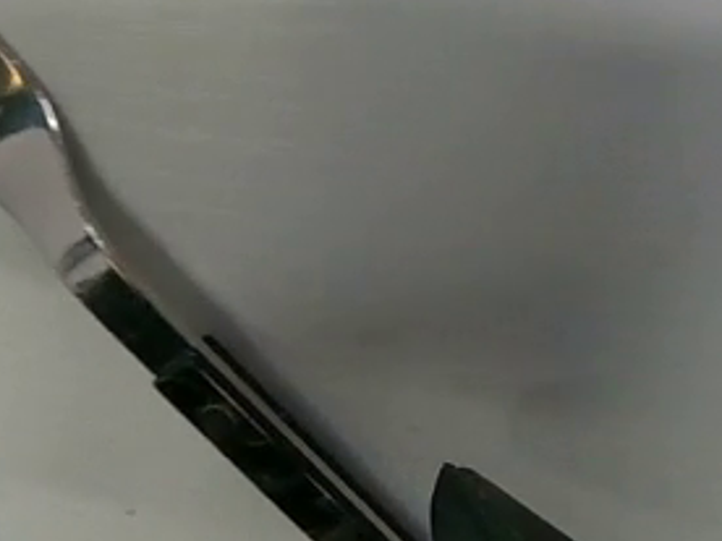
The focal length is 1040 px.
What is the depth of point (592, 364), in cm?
15.5
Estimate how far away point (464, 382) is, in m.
0.165
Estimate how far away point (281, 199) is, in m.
0.156
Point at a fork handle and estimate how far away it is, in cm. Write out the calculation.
Location: (202, 380)
Edges: (251, 480), (301, 430)
Apparent size = √((301 − 251)² + (480 − 430)²) = 71 px
Physical size ≈ 1.3 cm
Depth = focal length × physical size ÷ apparent size = 1040 × 1.3 ÷ 71 = 19.0 cm
